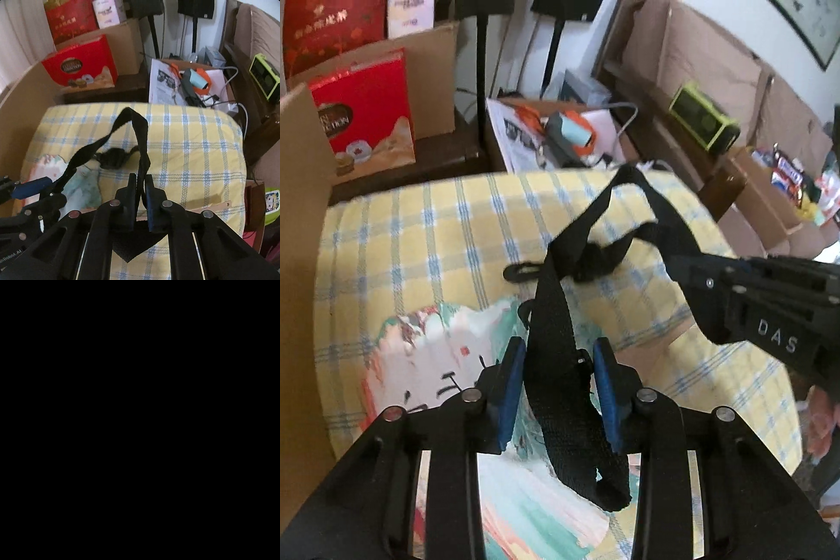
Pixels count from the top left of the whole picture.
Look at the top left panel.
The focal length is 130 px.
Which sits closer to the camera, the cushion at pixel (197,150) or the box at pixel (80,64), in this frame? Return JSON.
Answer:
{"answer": "cushion"}
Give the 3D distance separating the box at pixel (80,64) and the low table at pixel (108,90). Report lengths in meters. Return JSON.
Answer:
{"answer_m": 0.177}
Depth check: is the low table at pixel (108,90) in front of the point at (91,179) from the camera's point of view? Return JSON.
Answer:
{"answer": false}
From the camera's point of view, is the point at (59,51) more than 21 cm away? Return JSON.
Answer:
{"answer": true}
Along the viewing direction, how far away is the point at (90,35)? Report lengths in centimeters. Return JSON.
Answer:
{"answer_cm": 39.3}
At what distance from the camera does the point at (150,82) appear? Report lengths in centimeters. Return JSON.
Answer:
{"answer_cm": 45.1}
